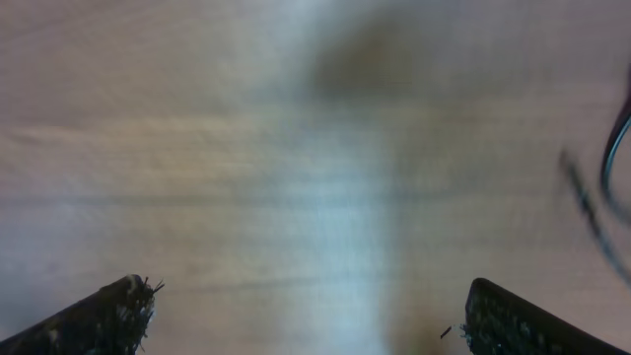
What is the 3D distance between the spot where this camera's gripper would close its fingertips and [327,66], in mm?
171

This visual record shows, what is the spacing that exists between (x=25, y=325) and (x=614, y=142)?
0.693 m

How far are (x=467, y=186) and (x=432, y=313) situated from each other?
14.6 centimetres

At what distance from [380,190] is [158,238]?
230 mm

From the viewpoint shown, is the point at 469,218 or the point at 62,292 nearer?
the point at 469,218

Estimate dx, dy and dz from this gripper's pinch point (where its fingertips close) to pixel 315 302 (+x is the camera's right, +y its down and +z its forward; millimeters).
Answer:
(3, 98, 242)

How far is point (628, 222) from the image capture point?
0.243 metres

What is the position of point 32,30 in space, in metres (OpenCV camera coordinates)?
(-0.216, -0.112, 0.244)

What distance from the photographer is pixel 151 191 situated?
0.300 meters

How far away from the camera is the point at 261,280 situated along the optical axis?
0.334m

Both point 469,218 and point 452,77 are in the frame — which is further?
point 469,218

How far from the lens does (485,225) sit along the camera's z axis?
0.865ft

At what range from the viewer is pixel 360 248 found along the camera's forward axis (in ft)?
0.964

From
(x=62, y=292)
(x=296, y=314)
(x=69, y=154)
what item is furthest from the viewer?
(x=62, y=292)

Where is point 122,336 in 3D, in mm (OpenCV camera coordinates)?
(-50, 42, 83)

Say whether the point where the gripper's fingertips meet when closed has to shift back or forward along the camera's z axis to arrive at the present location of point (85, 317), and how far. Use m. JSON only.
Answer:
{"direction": "back", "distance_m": 0.025}

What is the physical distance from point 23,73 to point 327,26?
255 millimetres

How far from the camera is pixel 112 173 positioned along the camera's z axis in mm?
297

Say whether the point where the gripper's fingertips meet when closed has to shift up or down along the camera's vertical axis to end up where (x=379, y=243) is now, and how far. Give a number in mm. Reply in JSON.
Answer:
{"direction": "down", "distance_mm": 25}

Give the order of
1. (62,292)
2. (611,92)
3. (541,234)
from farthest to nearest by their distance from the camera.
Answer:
1. (62,292)
2. (541,234)
3. (611,92)

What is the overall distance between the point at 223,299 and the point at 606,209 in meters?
0.363

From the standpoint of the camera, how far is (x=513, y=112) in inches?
8.65

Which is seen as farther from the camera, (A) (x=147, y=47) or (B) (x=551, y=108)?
(A) (x=147, y=47)

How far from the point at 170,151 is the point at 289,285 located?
0.176 m

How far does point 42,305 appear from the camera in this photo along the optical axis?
416 millimetres

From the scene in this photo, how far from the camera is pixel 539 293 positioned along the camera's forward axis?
28.8 centimetres

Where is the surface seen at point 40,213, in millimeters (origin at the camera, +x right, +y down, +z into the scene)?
(-289, 40, 337)
